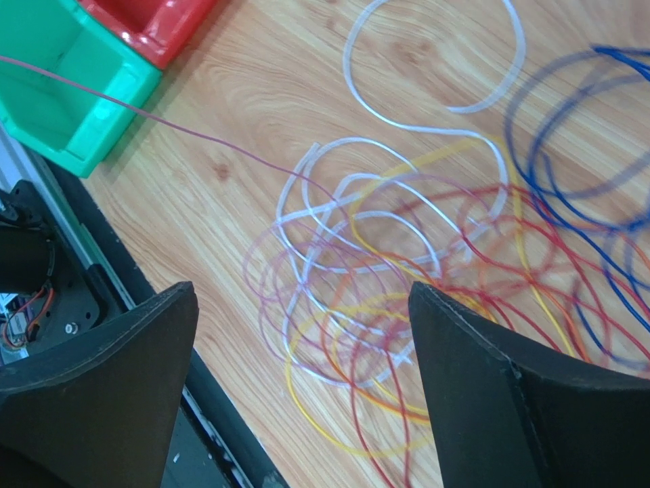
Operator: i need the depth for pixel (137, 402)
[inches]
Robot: 3.7 inches
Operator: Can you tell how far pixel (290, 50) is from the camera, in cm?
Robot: 34.2 centimeters
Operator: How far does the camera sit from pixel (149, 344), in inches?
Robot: 4.0 inches
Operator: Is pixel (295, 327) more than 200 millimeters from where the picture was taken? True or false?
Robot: true
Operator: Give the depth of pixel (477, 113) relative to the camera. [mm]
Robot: 279 millimeters
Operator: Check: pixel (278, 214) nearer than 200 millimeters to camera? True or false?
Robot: false
